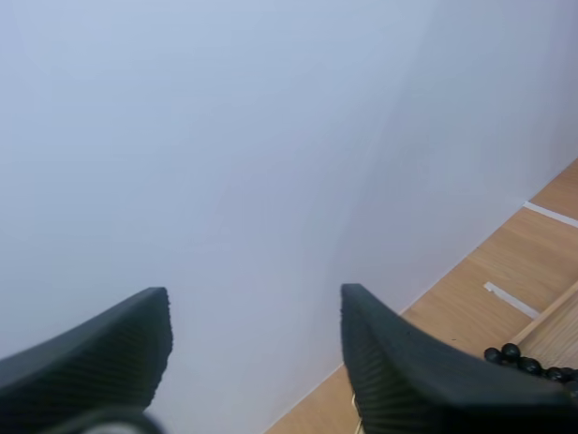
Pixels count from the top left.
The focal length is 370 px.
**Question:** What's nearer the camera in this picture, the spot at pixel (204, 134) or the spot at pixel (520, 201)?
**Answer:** the spot at pixel (204, 134)

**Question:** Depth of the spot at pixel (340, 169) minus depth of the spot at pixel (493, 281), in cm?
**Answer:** -12.3 cm

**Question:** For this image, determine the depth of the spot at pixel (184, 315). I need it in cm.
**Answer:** 41.0 cm

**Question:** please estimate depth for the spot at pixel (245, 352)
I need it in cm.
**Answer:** 47.6 cm

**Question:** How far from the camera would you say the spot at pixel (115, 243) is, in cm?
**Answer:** 34.5 cm

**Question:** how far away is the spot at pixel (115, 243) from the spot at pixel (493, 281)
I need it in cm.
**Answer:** 52.4 cm

